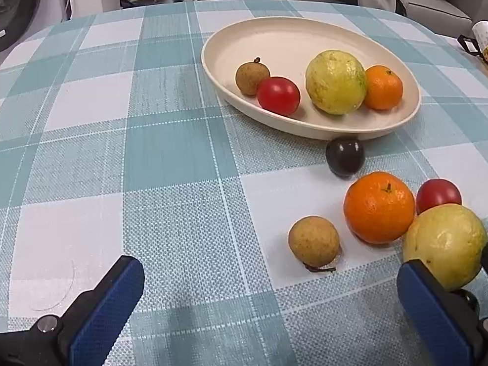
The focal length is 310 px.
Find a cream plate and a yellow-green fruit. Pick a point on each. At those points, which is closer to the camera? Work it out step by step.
Cream plate: at (285, 45), depth ≈ 35.5 cm
Yellow-green fruit: at (334, 74), depth ≈ 24.6 cm
Depths: 24.6 < 35.5
Closer: yellow-green fruit
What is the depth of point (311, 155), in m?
0.250
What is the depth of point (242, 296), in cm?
16.7
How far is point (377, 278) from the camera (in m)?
0.183
